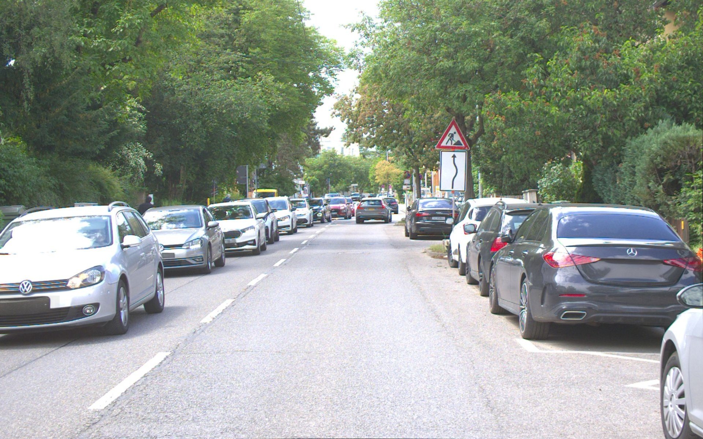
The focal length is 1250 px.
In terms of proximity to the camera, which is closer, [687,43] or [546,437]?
[546,437]

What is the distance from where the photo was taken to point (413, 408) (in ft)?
29.7

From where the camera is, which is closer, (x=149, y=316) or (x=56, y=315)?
(x=56, y=315)

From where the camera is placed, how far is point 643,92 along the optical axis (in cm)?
2540

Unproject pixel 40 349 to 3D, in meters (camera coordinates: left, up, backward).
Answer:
(3.26, -1.41, -13.26)

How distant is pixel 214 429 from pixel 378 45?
941 inches

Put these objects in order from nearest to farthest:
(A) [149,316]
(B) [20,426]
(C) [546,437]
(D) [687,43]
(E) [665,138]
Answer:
(C) [546,437]
(B) [20,426]
(A) [149,316]
(E) [665,138]
(D) [687,43]

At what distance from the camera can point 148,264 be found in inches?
599

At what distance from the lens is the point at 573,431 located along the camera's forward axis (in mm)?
8259

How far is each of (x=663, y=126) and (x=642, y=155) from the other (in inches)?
43.7

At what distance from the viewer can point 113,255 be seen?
46.0 ft

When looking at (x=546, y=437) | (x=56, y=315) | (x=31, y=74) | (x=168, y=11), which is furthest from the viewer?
(x=168, y=11)

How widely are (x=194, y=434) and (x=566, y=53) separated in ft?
71.4

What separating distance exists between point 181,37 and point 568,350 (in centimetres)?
2845

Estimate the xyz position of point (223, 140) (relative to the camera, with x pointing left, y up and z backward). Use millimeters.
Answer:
(6625, 3920, -66076)

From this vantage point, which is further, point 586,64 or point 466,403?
point 586,64

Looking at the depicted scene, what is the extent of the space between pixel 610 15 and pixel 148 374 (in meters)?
20.0

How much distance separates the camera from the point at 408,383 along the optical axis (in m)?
10.4

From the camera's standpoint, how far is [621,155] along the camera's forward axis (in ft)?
84.2

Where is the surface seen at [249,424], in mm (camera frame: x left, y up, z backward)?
(666, -1393, -8392)

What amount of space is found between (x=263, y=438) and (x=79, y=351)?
214 inches

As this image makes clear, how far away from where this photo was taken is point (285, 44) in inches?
2872

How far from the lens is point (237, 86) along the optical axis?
6571cm
